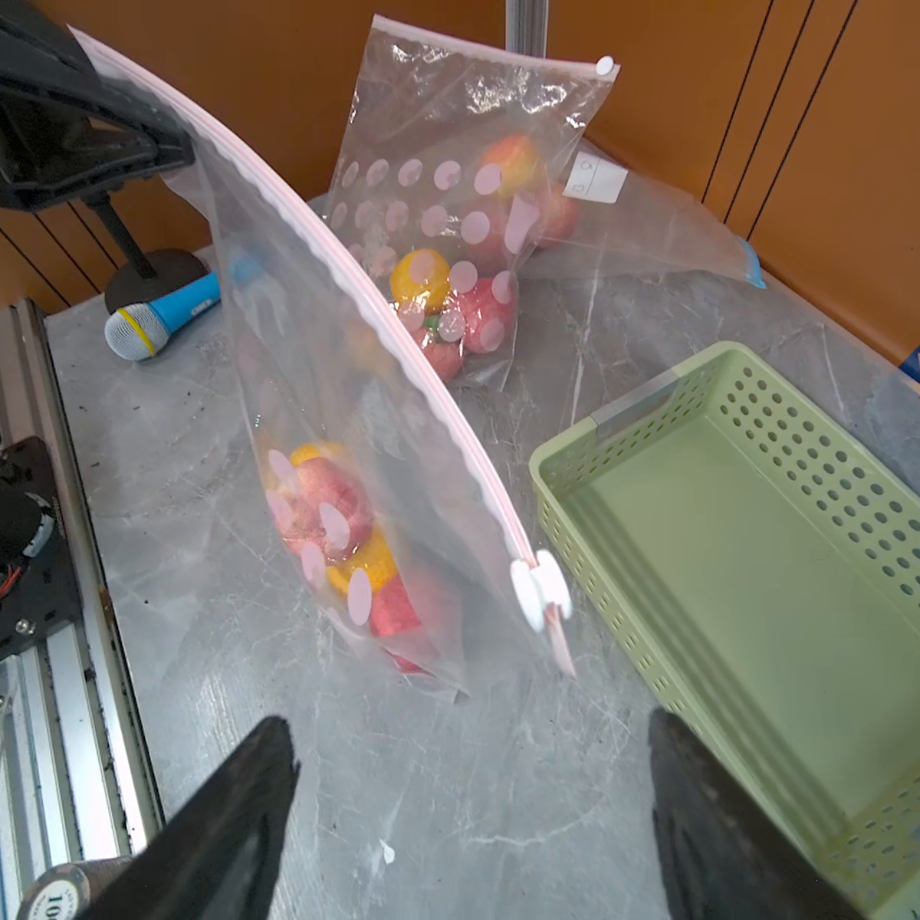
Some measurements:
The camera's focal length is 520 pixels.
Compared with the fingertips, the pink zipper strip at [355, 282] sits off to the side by 34 millimetres to the left.
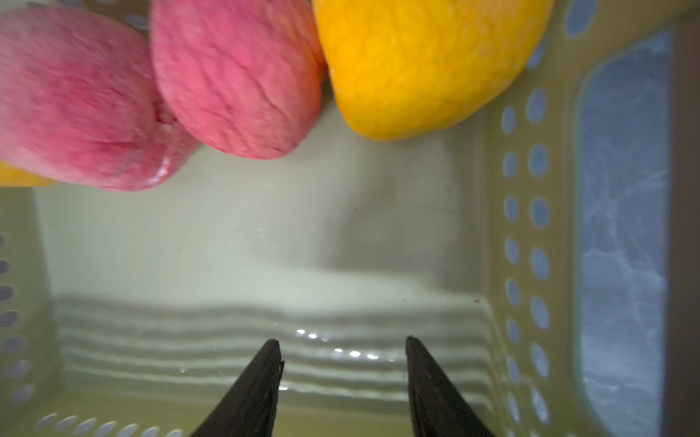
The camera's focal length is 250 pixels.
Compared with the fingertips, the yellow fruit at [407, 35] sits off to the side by 15 millimetres to the right.
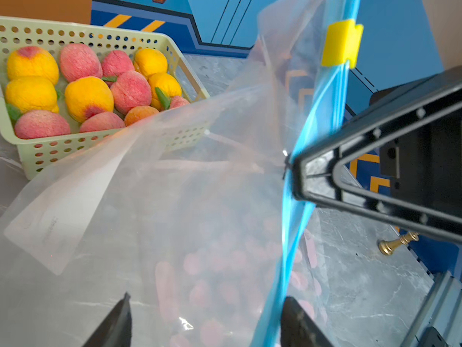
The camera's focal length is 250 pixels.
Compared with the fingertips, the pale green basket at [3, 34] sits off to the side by 286 millimetres to the left.
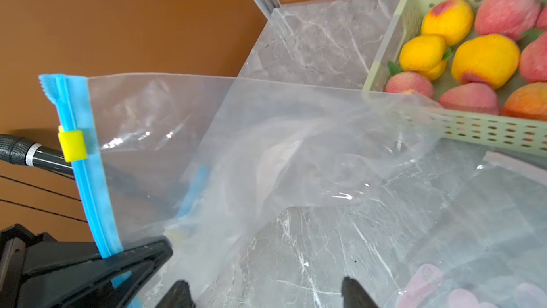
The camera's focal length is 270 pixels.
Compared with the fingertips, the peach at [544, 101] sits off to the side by 282 millimetres to the right.
